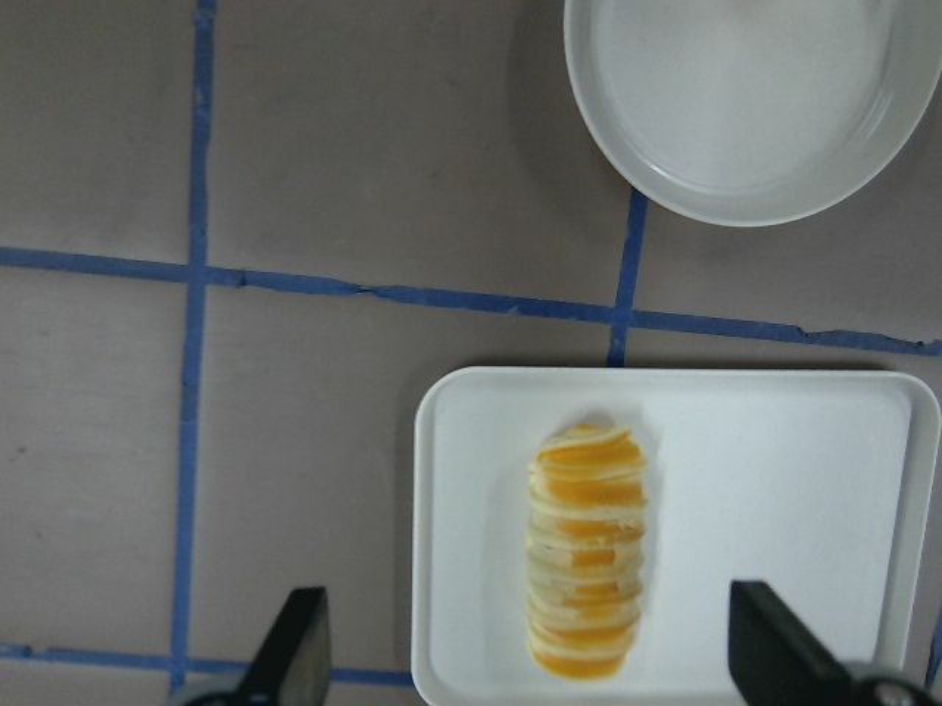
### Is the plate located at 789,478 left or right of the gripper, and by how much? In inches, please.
6.9 inches to the right

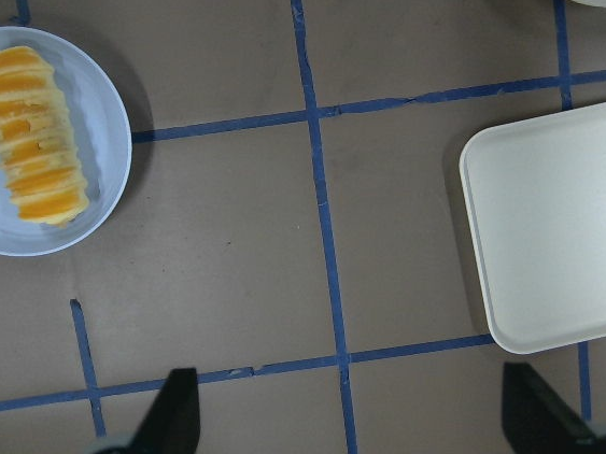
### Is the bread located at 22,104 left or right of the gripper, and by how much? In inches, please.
9.8 inches to the left

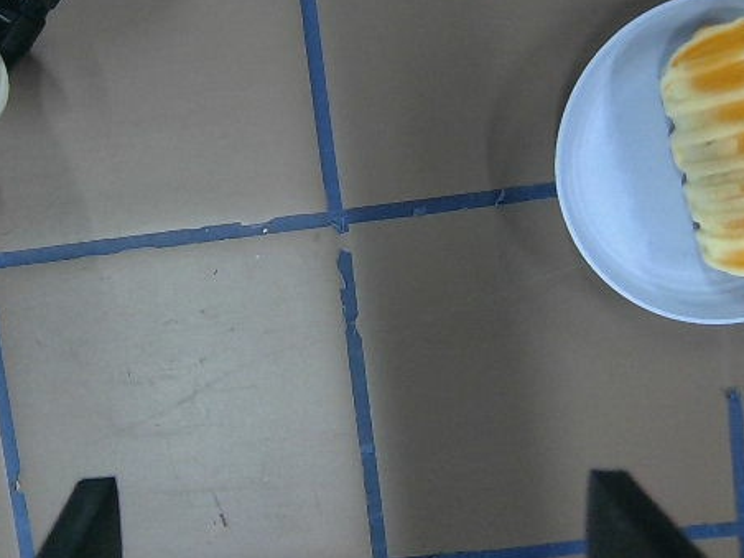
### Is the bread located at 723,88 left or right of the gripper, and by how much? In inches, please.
9.1 inches to the right

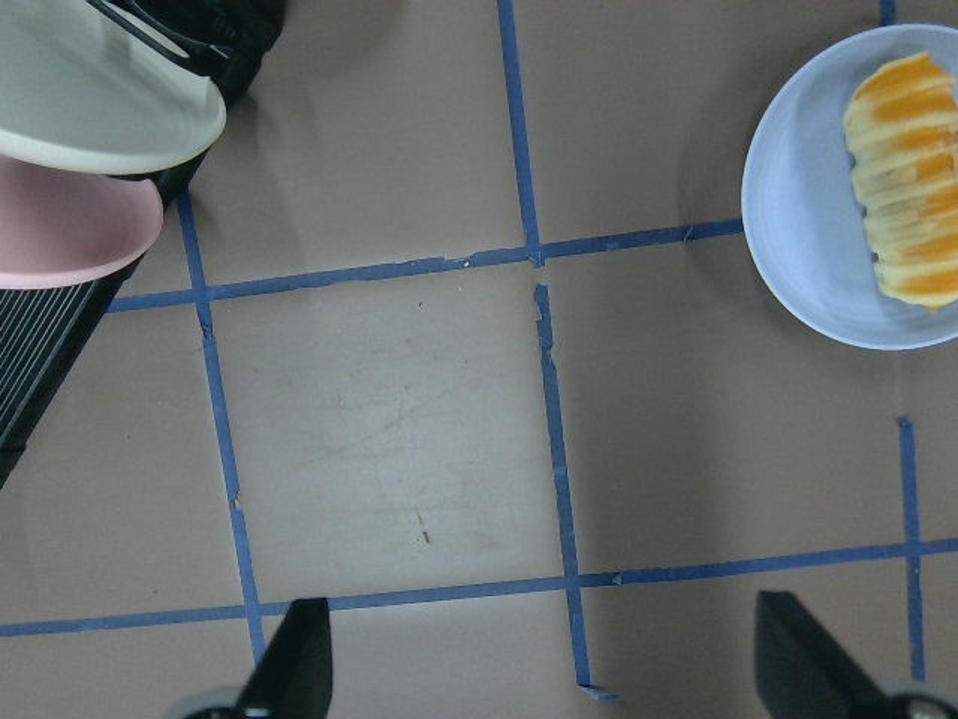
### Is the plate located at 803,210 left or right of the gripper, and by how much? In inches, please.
7.7 inches to the right

